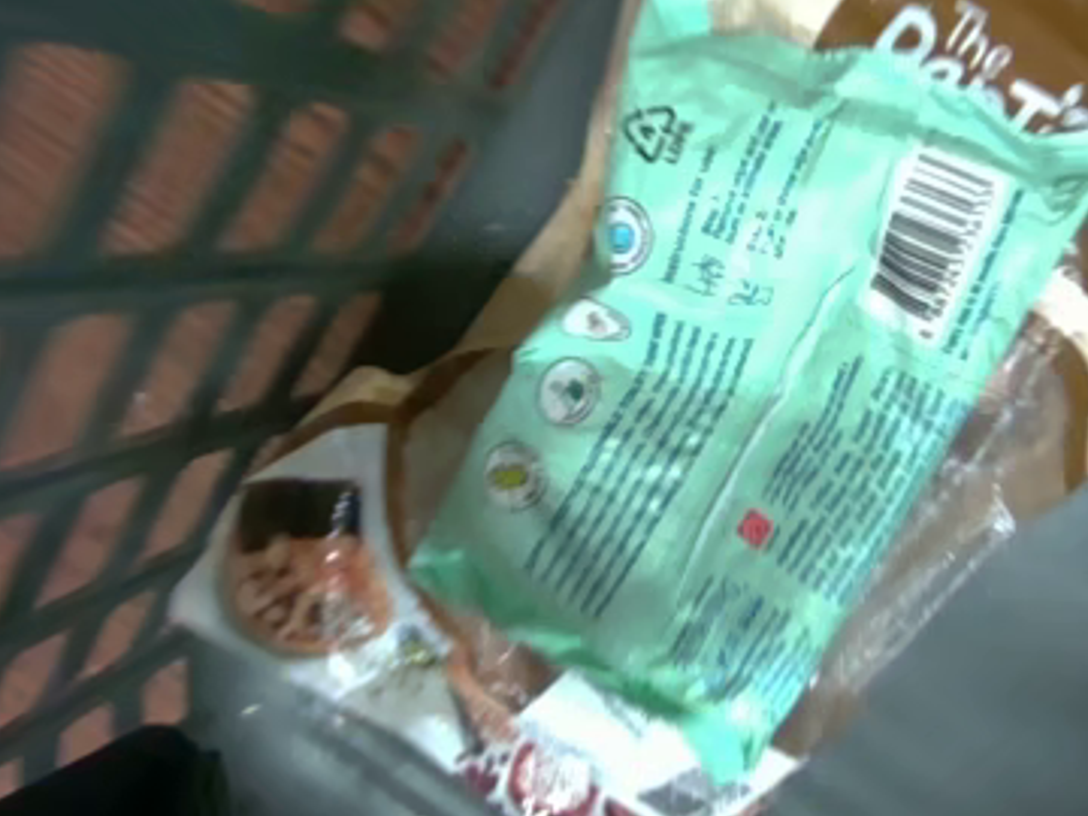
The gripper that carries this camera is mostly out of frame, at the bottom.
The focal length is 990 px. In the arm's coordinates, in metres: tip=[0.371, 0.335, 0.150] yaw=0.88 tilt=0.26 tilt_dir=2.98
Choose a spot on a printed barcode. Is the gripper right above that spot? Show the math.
Printed barcode: pixel (941, 188)
Where the gripper would land: (737, 526)
Gap right in the image: about 0.031 m
Gap up in the image: about 0.058 m
Image right, in the arm's axes = (cos(yaw), sin(yaw)) = (cos(0.88), sin(0.88)) = (0.637, 0.771)
Image up, in the arm's axes = (-sin(yaw), cos(yaw)) = (-0.771, 0.637)
Move = gap right * image right + gap up * image up = 0.031 * (0.637, 0.771) + 0.058 * (-0.771, 0.637) = (-0.025, 0.061) m
New position = tip + move = (0.371, 0.335) + (-0.025, 0.061) = (0.346, 0.396) m
Length of the move = sqrt((-0.025)^2 + 0.061^2) = 0.066 m
Lined up (within 0.02 m)? 0.066 >= 0.02, so no
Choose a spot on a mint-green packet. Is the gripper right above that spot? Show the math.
Mint-green packet: pixel (835, 222)
Where the gripper would land: (737, 526)
Gap right in the image: about 0.015 m
Gap up in the image: about 0.053 m
Image right, in the arm's axes = (cos(yaw), sin(yaw)) = (cos(0.88), sin(0.88)) = (0.637, 0.771)
Image up, in the arm's axes = (-sin(yaw), cos(yaw)) = (-0.771, 0.637)
Move = gap right * image right + gap up * image up = 0.015 * (0.637, 0.771) + 0.053 * (-0.771, 0.637) = (-0.031, 0.045) m
New position = tip + move = (0.371, 0.335) + (-0.031, 0.045) = (0.340, 0.380) m
Length of the move = sqrt((-0.031)^2 + 0.045^2) = 0.055 m
Lined up (within 0.02 m)? 0.055 >= 0.02, so no
